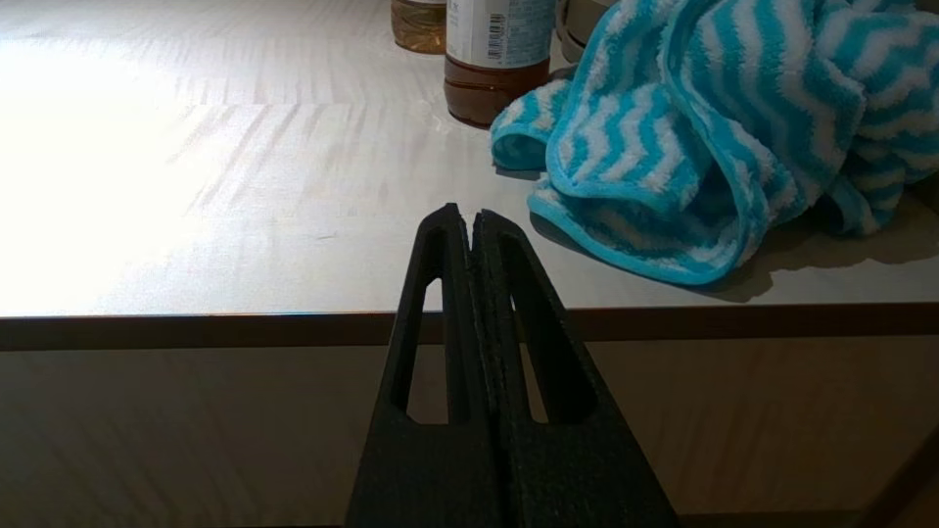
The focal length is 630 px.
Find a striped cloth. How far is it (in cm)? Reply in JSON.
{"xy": [726, 89], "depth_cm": 26.5}
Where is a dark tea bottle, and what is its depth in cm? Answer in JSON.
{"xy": [503, 9], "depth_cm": 34.3}
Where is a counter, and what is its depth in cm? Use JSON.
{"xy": [90, 197], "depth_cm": 33.2}
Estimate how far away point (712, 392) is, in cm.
29.5
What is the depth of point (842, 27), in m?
0.255
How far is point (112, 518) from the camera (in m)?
0.342
